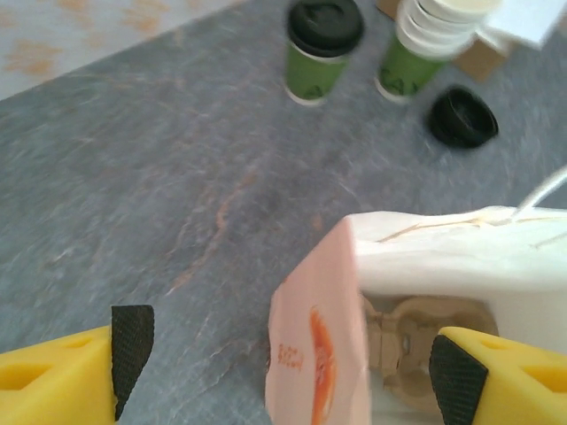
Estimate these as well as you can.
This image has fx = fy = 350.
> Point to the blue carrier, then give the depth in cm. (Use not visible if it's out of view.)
not visible
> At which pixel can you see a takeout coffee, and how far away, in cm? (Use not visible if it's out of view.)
<323, 49>, 36.5 cm
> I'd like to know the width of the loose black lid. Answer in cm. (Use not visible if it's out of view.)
roughly 8.3 cm
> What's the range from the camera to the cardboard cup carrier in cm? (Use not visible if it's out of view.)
Around 35.1 cm.
